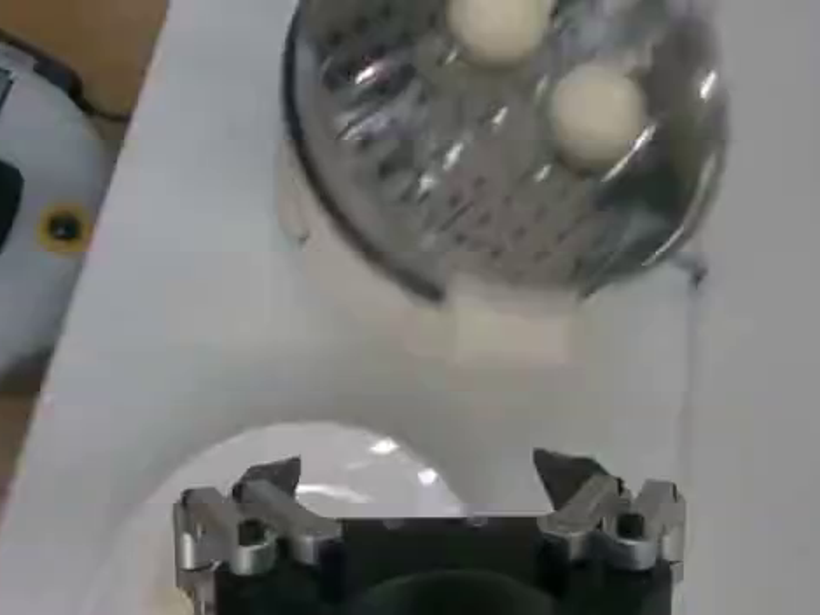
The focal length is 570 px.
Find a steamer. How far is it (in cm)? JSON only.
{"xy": [408, 159], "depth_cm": 38.9}
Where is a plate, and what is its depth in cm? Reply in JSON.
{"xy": [341, 462], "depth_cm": 46.6}
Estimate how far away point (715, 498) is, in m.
0.565
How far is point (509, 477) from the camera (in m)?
0.525
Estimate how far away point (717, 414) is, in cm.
58.4
